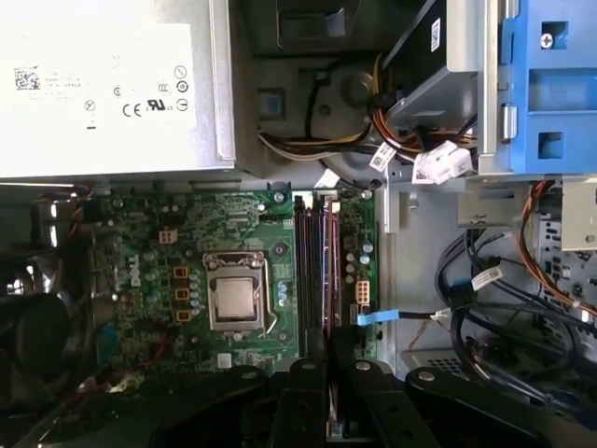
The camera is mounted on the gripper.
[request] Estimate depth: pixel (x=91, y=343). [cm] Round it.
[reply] 26 centimeters.
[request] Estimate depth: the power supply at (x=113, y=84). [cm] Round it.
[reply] 15 centimeters.
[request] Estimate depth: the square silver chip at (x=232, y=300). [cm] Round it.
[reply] 31 centimeters.
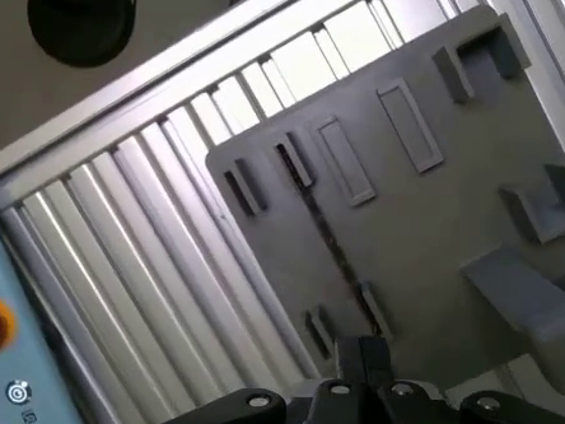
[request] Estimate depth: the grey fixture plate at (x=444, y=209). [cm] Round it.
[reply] 32 centimeters.
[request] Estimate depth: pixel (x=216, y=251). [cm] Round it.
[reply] 35 centimeters.
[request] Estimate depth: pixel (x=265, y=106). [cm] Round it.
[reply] 33 centimeters.
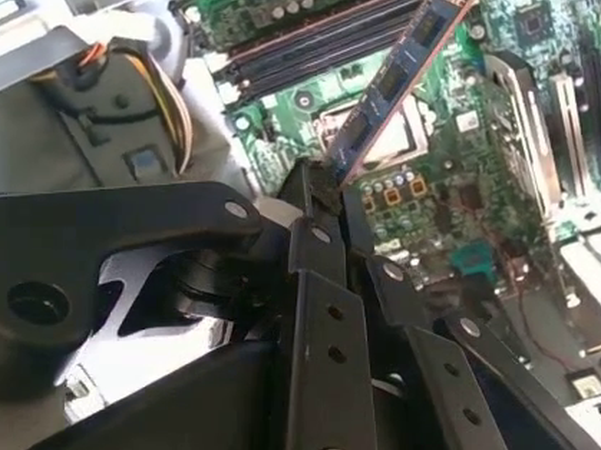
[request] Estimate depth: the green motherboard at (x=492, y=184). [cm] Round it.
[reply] 39 centimeters.
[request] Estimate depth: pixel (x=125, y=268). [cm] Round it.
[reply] 9 centimeters.
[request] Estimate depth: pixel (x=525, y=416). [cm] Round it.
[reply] 10 centimeters.
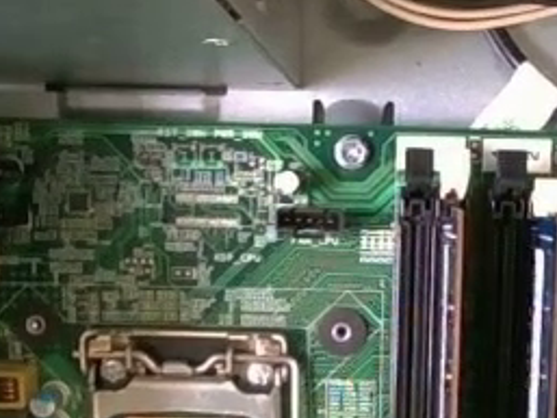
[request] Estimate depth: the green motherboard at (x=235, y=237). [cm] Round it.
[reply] 21 centimeters.
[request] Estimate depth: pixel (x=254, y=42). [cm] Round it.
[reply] 14 centimeters.
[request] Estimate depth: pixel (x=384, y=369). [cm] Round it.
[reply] 21 centimeters.
